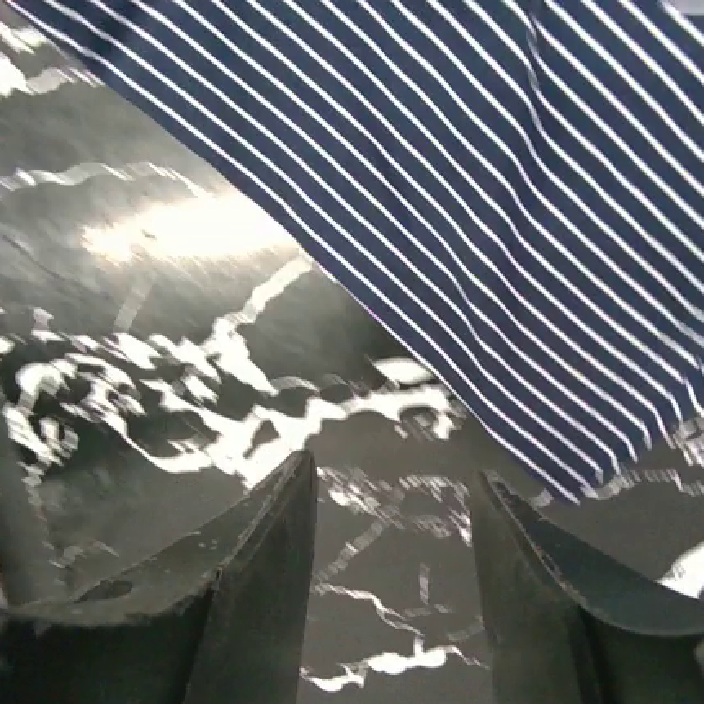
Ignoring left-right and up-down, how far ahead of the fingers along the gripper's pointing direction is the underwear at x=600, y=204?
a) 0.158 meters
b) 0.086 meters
b

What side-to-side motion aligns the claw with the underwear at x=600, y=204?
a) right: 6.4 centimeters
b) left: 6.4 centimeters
a

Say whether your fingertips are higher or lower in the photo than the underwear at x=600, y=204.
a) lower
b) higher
a

